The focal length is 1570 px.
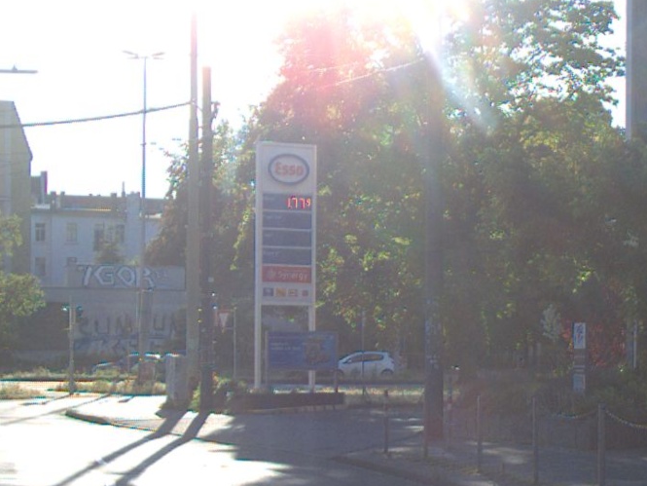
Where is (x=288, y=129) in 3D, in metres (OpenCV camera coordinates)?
(-1.16, -3.67, 54.20)

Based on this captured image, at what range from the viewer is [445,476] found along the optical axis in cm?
1971

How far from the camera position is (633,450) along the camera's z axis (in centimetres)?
2373

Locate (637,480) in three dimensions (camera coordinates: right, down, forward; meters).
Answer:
(3.72, 2.68, 18.32)

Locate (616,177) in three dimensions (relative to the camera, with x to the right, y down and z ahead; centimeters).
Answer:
(479, -102, 2554)

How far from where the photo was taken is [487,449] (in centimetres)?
2446

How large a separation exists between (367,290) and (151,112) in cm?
1308

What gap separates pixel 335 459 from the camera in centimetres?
2458

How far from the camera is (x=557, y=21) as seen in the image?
55.8 metres

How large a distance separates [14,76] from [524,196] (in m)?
22.2

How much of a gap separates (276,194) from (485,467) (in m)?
26.4

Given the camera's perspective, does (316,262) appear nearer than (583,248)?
No

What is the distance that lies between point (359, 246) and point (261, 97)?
26.2 ft

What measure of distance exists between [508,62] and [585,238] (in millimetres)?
26402

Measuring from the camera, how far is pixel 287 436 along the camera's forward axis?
31.1 m

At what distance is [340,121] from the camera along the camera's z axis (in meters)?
54.5

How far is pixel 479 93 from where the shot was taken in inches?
2161

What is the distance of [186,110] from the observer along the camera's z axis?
40848 millimetres

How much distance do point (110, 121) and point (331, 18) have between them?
46.5 feet
